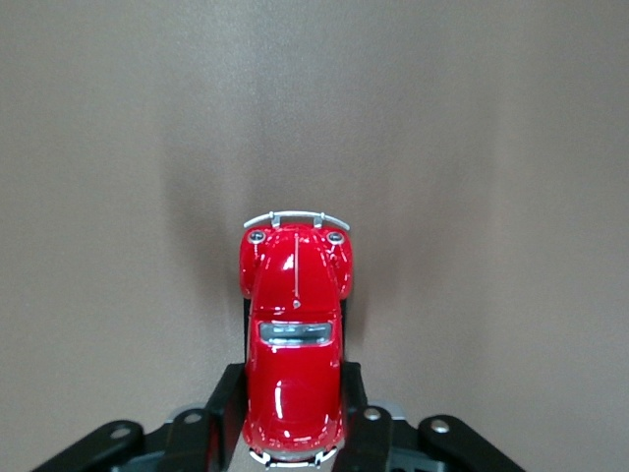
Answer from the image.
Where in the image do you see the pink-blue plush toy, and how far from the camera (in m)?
I can't see the pink-blue plush toy here.
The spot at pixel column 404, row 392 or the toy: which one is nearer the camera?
the toy
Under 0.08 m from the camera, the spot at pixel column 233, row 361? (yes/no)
no
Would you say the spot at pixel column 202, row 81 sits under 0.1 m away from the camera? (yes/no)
no
